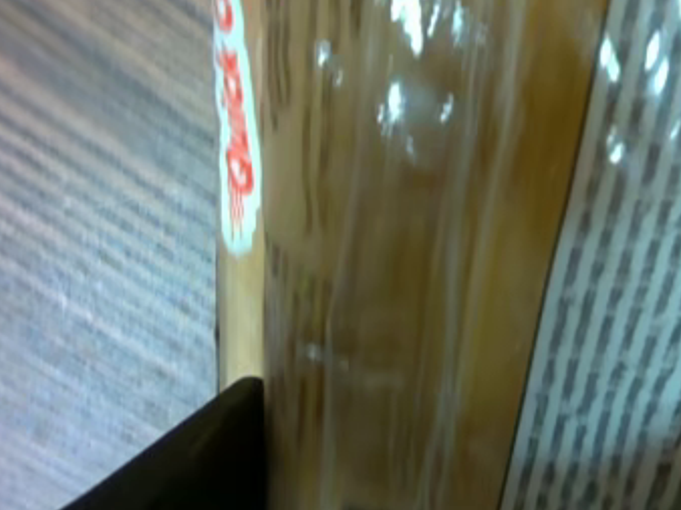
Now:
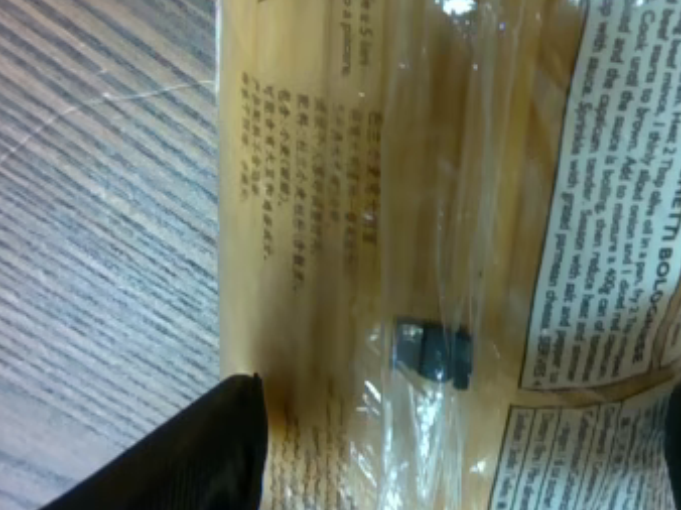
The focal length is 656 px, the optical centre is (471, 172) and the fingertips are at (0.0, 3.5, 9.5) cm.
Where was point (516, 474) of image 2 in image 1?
out of view
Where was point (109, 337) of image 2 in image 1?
[71, 447]
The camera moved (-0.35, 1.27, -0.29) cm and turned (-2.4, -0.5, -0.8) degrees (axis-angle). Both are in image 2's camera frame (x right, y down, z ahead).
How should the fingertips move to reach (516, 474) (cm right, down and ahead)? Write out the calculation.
Match in image 1: out of view, so can't triangulate
Depth ≈ 9.3 cm
Right of the camera = (x − centre x) × depth ÷ focal length = (516 − 471) × 9.3 ÷ 656 = 0.6 cm
Down from the camera = (y − centre y) × depth ÷ focal length = (474 − 172) × 9.3 ÷ 656 = 4.3 cm
From the fingertips = (right, down, depth) − fingertips = (0.6, 4.3, 9.3) − (0.0, 3.5, 9.5) = (0.6, 0.8, -0.2) cm
Between the fingers? yes
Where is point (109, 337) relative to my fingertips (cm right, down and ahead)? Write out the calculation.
Match in image 1: (71, 447)
Lens distortion: small
With the camera's turn undone = (71, 447) rotated by (2.4, 0.5, 0.8) degrees = (82, 408)
Disparity in y = 408 − 337 = 71 px
Pixels from centre = 408 − 172 = 236 px
Depth = (focal length × move down − pixels from centre × move ahead) ÷ disparity = (656 × 1.27 − 236 × (-0.29)) ÷ 71 = (833.12 − (-68.44)) ÷ 71 = 901.56 ÷ 71 = 12.7 cm
Right of the camera = (x − centre x) × depth ÷ focal length = (109 − 471) × 12.7 ÷ 656 = -7.0 cm
Down from the camera = (y − centre y) × depth ÷ focal length = (337 − 172) × 12.7 ÷ 656 = 3.2 cm
From the fingertips = (right, down, depth) − fingertips = (-7.0, 3.2, 12.7) − (0.0, 3.5, 9.5) = (-7.0, -0.3, 3.2) cm
Between the fingers? no
